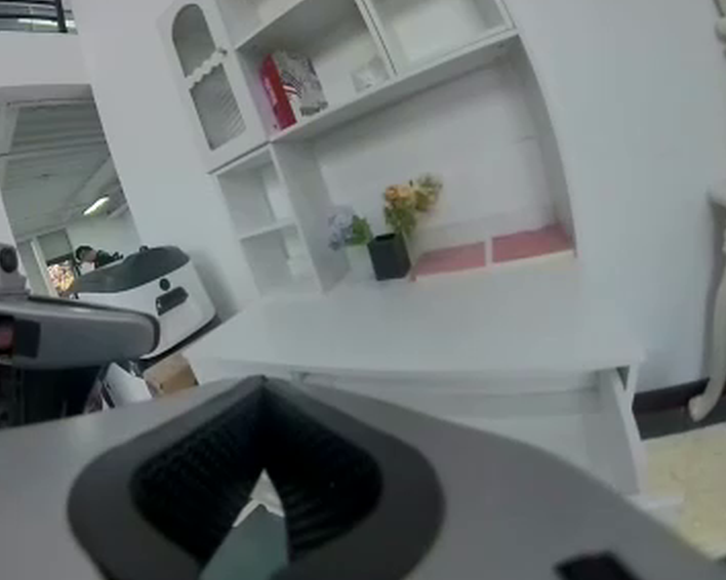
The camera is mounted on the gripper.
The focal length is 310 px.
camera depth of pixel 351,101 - 27.3 inches
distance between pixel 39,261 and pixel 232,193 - 235.0 inches
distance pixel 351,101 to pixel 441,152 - 13.6 inches
